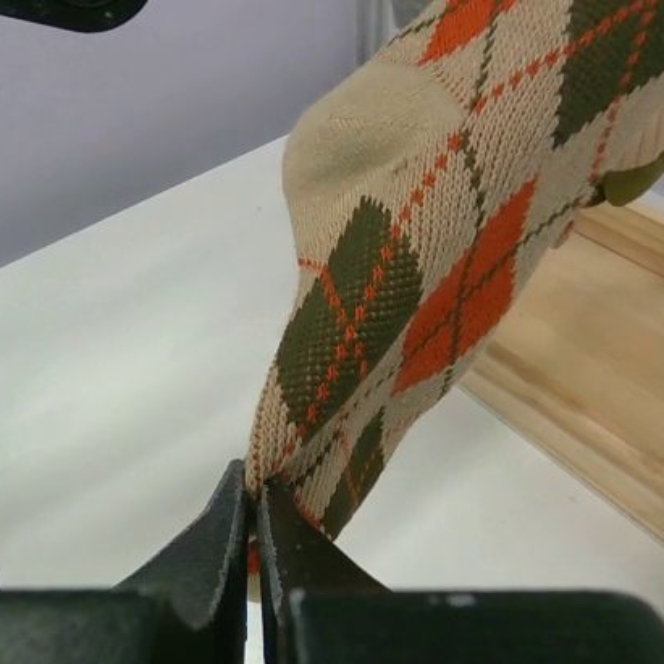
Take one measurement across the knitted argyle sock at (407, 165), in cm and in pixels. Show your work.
Physical size ≈ 6.4 cm
Edges: (327, 96), (531, 272)
Size in pixels = √((531 − 327)² + (272 − 96)²) = 269 px
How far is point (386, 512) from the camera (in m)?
0.43
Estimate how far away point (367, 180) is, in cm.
12.9
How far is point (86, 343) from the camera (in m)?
0.58
